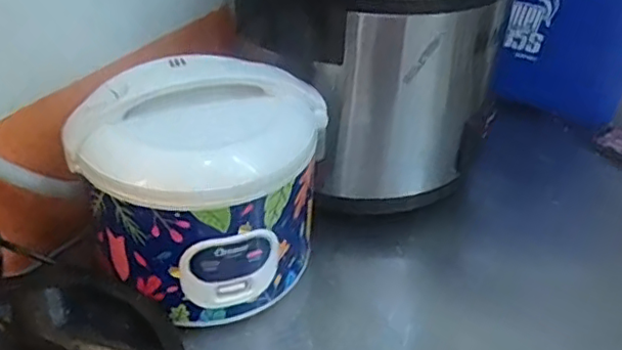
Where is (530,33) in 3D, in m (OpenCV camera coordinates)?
(0.354, -0.229, 1.003)

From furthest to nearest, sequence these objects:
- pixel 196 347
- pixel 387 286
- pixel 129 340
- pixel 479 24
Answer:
pixel 387 286, pixel 479 24, pixel 196 347, pixel 129 340

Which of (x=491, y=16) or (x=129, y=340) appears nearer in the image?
(x=129, y=340)

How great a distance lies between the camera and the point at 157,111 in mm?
634

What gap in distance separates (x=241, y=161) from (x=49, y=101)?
0.722 ft

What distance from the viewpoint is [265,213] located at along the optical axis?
60.6 cm

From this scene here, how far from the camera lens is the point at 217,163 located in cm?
65.3

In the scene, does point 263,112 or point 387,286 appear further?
point 387,286

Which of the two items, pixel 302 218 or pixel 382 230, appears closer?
pixel 302 218

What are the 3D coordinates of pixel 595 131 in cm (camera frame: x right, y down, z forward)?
(47.0, -7.2, 102.6)

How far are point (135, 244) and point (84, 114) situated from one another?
136 millimetres

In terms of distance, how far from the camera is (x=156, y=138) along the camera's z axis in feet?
2.07

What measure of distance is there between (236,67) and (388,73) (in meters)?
0.22

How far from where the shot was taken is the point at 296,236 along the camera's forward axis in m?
0.68

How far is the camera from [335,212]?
814 millimetres

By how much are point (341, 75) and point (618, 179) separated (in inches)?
19.38

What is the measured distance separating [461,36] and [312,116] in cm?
21.7

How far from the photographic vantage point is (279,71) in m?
0.68

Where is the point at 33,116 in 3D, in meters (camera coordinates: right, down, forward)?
(-0.298, -0.063, 0.668)

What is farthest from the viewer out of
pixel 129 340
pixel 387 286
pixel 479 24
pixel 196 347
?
pixel 387 286

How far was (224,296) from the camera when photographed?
646 mm

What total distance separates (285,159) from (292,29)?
0.16 m

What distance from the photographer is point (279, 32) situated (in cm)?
73.6
